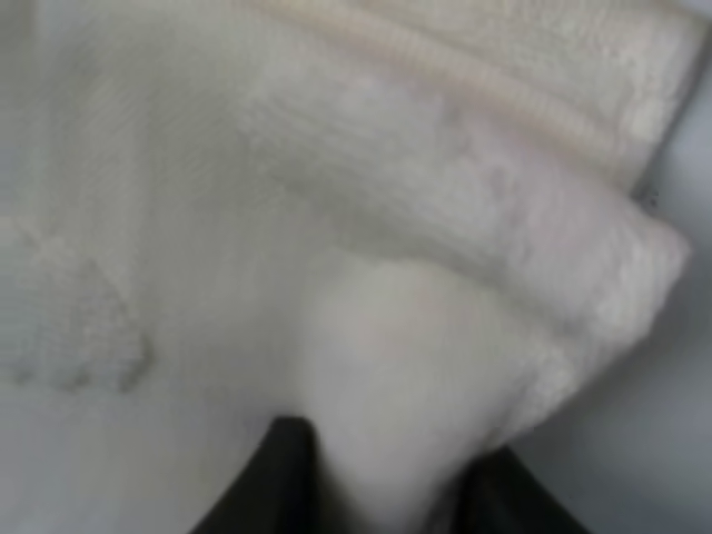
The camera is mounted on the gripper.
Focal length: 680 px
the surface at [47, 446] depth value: 4.7 in.
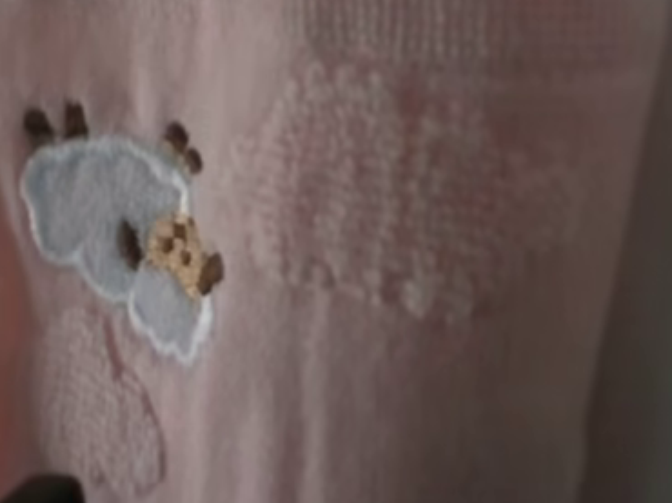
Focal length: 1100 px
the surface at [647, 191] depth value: 5.8 in.
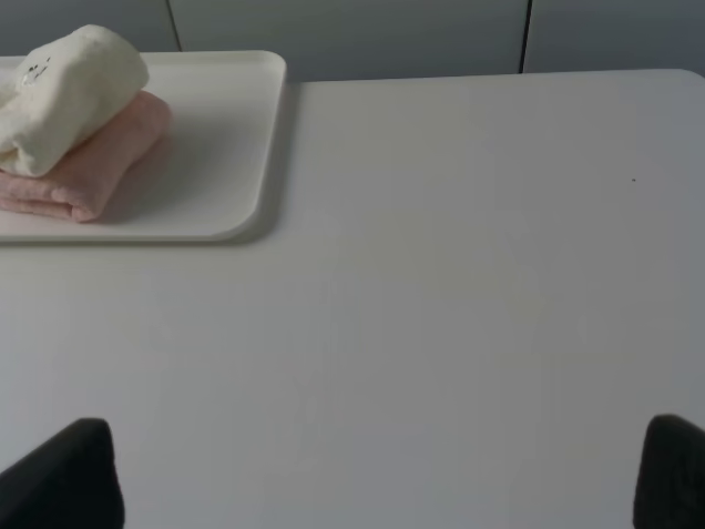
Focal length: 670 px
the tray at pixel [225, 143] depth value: 22.9 in.
